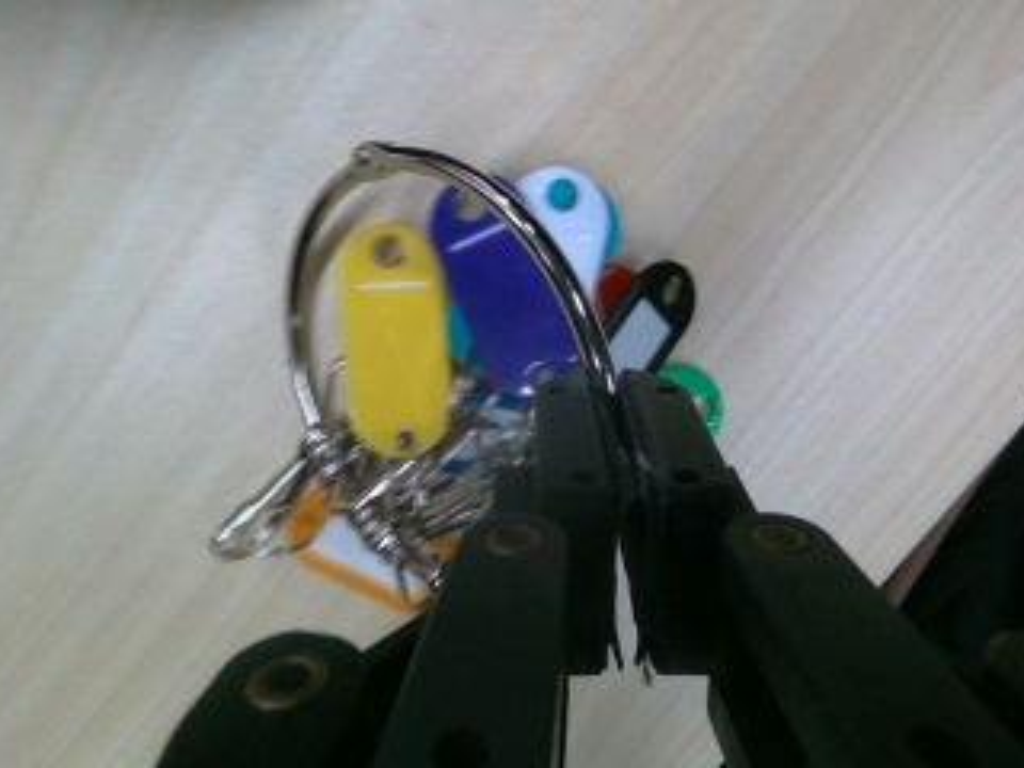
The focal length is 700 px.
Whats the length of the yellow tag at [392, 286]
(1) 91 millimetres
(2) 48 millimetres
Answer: 2
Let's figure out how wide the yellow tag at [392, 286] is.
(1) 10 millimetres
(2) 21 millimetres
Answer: 2
